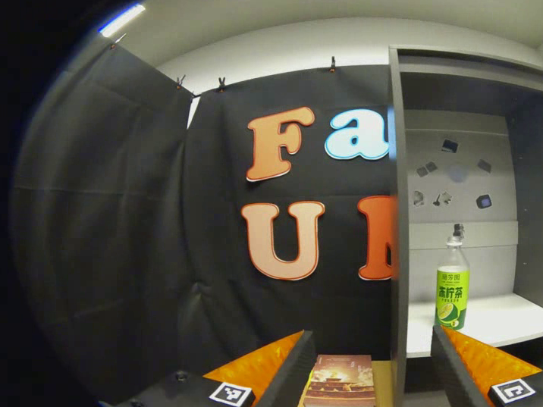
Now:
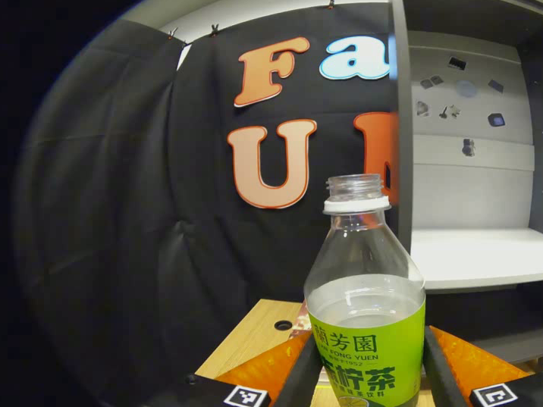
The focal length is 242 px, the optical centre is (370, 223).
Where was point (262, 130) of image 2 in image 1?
[274, 208]
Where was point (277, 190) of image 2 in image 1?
[290, 264]
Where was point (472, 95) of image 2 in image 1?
[462, 178]
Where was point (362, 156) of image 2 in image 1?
[366, 238]
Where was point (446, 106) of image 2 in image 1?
[439, 194]
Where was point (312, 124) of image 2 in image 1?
[321, 207]
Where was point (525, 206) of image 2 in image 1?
[510, 275]
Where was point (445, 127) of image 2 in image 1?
[438, 214]
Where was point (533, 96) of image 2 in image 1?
[518, 172]
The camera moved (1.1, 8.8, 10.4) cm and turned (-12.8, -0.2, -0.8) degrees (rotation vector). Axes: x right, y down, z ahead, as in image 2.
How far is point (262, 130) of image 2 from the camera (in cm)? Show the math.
Match in image 1: (274, 208)
Lens distortion: too large to triangulate
Depth ~ 66.5 cm
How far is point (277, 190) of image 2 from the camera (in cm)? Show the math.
Match in image 1: (290, 264)
Lens distortion: too large to triangulate
Depth ~ 70.7 cm
